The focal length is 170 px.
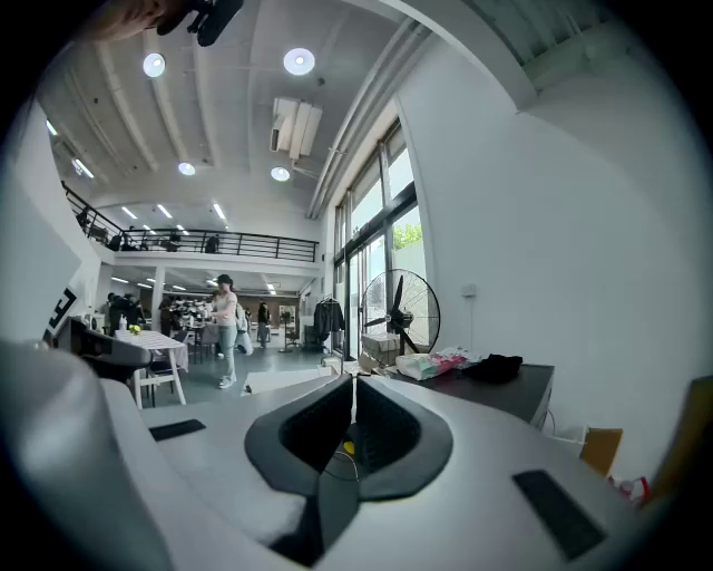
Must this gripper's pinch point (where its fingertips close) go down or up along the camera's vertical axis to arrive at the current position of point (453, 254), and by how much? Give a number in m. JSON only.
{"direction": "up", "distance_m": 0.317}

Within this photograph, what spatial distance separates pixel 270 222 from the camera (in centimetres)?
487.3

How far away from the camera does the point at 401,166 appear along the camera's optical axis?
2266 millimetres

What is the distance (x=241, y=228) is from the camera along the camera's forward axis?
4.48m

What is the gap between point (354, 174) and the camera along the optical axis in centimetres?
384.9

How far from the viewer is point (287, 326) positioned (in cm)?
511.8

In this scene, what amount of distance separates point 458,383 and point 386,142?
13.080ft

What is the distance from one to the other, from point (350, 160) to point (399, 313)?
3.97 meters

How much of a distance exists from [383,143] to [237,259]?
489.9 cm

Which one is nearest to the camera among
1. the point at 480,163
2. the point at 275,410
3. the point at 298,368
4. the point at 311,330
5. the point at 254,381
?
the point at 275,410

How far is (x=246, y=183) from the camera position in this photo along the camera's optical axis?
420.3cm

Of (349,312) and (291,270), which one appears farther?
(291,270)

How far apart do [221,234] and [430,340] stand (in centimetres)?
609.7

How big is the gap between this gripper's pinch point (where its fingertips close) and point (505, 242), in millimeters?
1193

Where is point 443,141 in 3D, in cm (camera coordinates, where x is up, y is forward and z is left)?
(137.0, 115.6, -79.7)

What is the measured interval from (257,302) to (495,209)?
5888mm

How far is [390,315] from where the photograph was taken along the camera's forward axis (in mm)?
1278

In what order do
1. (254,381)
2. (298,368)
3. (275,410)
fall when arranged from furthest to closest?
1. (298,368)
2. (254,381)
3. (275,410)

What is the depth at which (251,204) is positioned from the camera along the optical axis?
4.55 m

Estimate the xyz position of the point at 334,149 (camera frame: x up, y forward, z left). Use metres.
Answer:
(3.305, 3.312, 0.534)

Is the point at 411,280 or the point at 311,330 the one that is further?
the point at 311,330

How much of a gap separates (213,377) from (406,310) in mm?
3049

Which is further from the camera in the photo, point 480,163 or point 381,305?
point 381,305

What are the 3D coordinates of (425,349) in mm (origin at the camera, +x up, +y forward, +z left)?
(-405, 1066, -457)

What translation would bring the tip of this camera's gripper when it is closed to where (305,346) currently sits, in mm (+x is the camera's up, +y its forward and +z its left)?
(-1593, 4580, 1496)

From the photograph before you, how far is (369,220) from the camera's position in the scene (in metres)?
3.07

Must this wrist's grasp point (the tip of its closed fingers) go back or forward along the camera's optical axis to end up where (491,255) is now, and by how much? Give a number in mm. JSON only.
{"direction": "forward", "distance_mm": 787}
